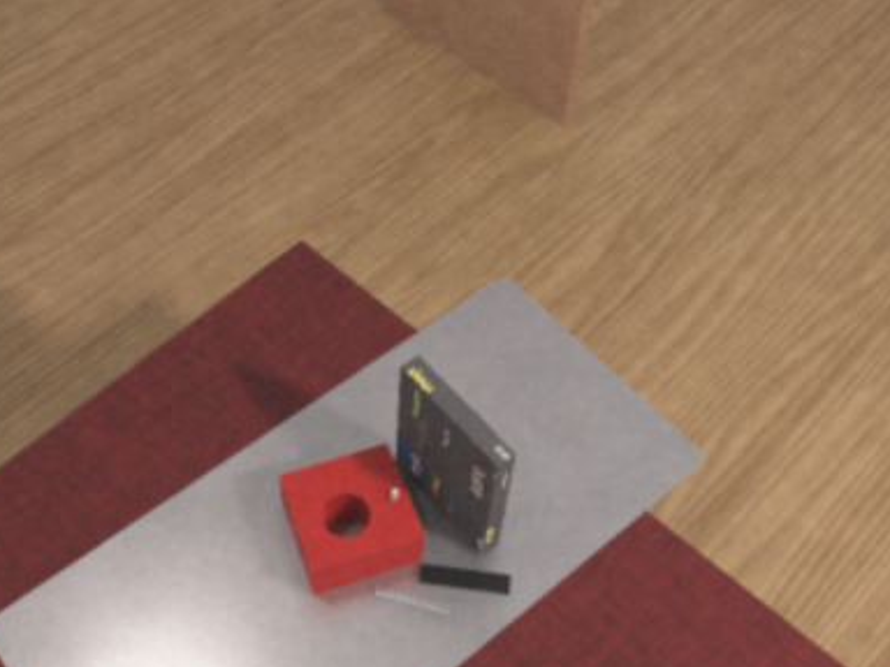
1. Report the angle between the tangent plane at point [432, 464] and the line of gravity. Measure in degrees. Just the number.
0
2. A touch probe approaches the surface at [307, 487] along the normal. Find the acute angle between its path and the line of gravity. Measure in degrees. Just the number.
0
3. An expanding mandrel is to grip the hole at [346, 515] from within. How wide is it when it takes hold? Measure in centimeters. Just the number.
4
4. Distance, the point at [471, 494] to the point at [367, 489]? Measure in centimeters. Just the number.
10
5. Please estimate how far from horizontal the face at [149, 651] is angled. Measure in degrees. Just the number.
0
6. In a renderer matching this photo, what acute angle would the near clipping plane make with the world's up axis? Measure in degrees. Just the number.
55
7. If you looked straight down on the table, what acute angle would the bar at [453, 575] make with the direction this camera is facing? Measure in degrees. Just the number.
89
